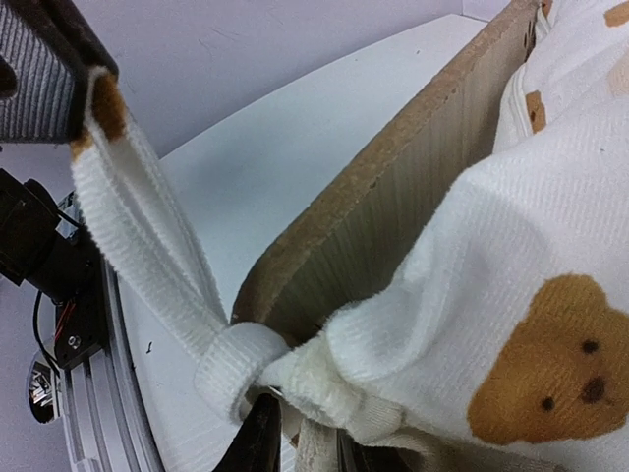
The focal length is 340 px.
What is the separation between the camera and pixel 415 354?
0.063 m

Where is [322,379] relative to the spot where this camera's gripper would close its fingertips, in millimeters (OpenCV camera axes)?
(2, -23, -30)

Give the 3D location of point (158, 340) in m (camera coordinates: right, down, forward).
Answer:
(-0.130, 0.090, 0.267)

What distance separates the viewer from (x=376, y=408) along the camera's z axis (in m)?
0.064

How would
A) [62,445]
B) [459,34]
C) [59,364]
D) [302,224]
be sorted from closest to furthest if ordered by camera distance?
1. [302,224]
2. [62,445]
3. [59,364]
4. [459,34]

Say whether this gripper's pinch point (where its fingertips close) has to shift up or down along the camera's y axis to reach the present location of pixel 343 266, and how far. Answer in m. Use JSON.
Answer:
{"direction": "up", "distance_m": 0.042}

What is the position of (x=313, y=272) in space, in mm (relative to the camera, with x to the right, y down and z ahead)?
(1, 10, 98)

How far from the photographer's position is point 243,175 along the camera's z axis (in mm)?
373

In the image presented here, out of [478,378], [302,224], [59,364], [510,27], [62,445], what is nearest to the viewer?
[478,378]

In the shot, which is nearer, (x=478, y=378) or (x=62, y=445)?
(x=478, y=378)

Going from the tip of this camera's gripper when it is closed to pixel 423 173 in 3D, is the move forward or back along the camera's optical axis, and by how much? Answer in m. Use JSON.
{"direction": "forward", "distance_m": 0.029}

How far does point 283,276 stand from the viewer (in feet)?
0.301

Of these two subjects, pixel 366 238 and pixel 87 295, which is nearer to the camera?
pixel 366 238

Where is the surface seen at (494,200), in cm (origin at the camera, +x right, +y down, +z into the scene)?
(4.1, -0.8, 6.6)

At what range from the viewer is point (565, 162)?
0.057m

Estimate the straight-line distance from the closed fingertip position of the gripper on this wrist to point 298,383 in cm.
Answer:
3.7

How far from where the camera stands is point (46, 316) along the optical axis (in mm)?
314

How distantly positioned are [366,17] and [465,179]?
54.2cm

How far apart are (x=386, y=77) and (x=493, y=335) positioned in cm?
43.9

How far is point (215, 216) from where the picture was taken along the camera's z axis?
13.48 inches

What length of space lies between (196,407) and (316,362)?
204 millimetres

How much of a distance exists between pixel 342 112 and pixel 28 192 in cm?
35.4

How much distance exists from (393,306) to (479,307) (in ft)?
0.061

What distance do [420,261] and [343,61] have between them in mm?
501

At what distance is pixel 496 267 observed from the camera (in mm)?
64

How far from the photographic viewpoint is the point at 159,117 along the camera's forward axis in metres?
0.438

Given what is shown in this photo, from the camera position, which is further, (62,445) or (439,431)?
(62,445)
